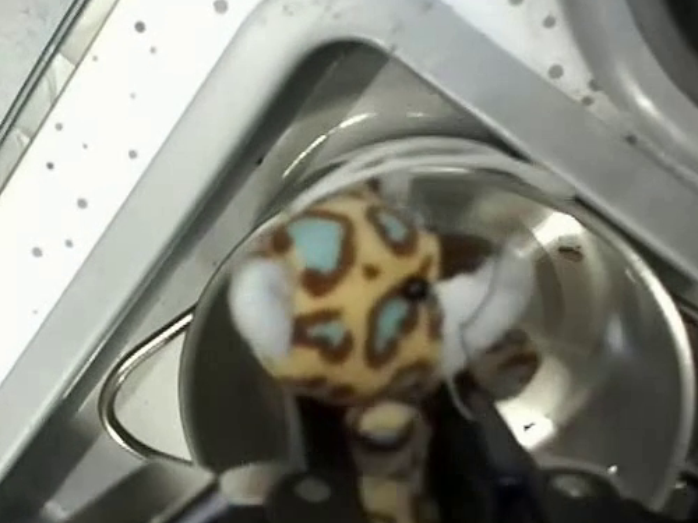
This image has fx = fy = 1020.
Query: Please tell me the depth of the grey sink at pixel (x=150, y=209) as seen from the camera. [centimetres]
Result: 24.3
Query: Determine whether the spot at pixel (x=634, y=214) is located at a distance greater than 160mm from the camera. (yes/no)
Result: yes
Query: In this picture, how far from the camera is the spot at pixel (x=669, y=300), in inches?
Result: 9.6
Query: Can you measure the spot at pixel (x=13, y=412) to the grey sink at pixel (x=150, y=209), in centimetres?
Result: 7.0
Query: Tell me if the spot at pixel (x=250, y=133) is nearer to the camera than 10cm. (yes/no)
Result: no
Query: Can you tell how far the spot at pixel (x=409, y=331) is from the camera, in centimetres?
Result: 15.1
